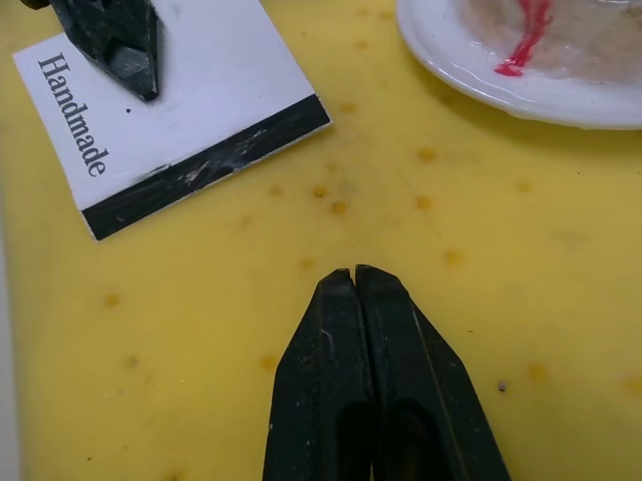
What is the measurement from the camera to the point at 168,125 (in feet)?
0.424

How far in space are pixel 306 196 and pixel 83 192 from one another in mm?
70

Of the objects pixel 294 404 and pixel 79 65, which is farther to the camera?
pixel 79 65

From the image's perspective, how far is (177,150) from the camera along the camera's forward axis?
12.6 centimetres

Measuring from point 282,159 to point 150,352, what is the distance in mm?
68

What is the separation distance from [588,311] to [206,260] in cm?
9.9

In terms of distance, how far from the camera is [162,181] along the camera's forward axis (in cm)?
12.3

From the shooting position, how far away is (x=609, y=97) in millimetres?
109

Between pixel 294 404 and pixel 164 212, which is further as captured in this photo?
pixel 164 212

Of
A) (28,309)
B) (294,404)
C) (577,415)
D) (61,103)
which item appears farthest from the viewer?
(61,103)

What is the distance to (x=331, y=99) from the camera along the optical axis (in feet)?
0.454

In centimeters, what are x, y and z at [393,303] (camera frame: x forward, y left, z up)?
(8.1, -1.5, -1.3)

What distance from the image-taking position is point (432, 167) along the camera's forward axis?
0.119 metres

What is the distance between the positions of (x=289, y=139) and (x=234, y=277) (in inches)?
1.91

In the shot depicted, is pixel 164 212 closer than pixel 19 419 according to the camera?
No

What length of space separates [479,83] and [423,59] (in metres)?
0.021

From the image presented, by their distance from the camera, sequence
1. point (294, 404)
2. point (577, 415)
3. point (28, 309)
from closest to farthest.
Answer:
point (294, 404)
point (577, 415)
point (28, 309)

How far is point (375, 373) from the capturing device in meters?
0.066

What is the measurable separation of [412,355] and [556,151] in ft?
0.290

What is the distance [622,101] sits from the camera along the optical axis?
4.26 inches

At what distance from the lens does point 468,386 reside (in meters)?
0.065

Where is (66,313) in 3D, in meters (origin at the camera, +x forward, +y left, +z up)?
(0.108, 0.070, -0.021)

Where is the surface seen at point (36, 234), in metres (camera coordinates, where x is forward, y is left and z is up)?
(0.122, 0.089, 0.001)
